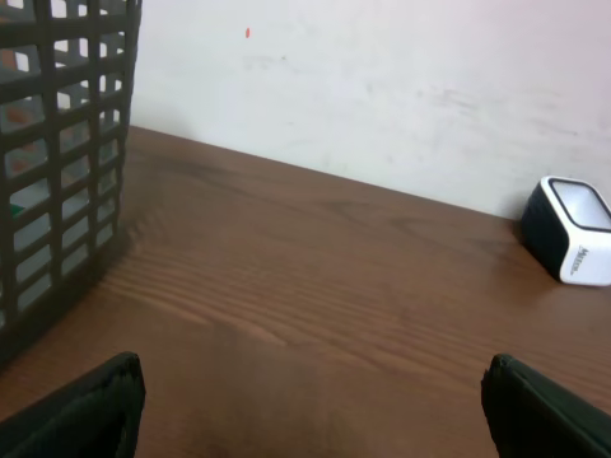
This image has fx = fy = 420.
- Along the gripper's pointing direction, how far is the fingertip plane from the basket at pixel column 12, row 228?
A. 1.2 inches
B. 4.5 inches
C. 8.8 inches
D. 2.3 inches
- B
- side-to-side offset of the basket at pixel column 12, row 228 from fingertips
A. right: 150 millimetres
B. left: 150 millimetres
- B
